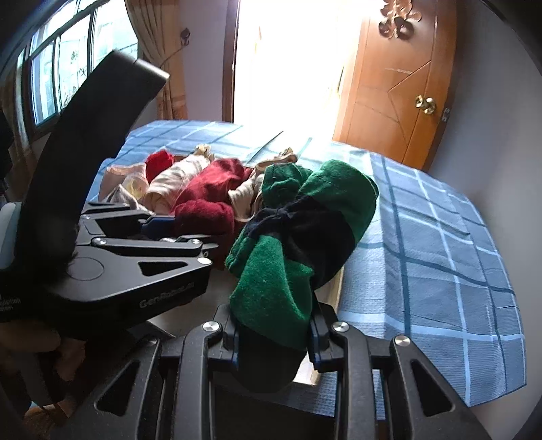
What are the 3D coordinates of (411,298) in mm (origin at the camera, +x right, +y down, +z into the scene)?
(148, 70, 182)

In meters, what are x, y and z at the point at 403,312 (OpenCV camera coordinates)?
(0.130, 0.080, 0.169)

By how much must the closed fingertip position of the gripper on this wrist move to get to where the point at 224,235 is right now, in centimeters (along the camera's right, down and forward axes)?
(-3.8, -3.5, 2.5)

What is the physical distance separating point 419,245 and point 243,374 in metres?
0.28

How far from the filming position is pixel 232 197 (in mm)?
193

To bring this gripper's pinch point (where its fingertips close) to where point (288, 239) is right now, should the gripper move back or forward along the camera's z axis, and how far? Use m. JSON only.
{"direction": "back", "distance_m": 0.044}

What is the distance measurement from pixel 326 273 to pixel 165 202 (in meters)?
0.19

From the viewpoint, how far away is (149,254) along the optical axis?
94 mm

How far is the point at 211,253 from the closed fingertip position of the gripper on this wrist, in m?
0.05

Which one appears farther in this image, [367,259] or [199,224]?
[367,259]

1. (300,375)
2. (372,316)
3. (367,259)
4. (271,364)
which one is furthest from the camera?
(367,259)

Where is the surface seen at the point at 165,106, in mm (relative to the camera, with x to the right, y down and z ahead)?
(-599, -701, 885)

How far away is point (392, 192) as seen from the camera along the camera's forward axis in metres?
0.33

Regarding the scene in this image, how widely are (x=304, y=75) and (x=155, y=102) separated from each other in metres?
1.61

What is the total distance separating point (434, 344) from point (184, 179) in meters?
0.33

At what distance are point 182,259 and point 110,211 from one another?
8.6 cm

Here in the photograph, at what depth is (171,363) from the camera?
6.1 centimetres

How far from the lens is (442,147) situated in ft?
1.59

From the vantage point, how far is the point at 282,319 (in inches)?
2.84

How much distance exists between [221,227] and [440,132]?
2.377 feet

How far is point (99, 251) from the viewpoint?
0.07m

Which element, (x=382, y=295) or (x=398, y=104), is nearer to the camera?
(x=382, y=295)

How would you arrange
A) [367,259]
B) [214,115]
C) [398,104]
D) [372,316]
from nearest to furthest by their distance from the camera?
[372,316]
[367,259]
[398,104]
[214,115]

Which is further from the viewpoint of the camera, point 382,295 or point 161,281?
point 382,295

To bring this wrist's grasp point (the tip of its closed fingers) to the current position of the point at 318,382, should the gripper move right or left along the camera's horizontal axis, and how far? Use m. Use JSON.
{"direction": "right", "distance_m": 0.032}

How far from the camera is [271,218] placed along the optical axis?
0.09 meters

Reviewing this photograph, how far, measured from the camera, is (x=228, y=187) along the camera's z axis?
20.5 cm
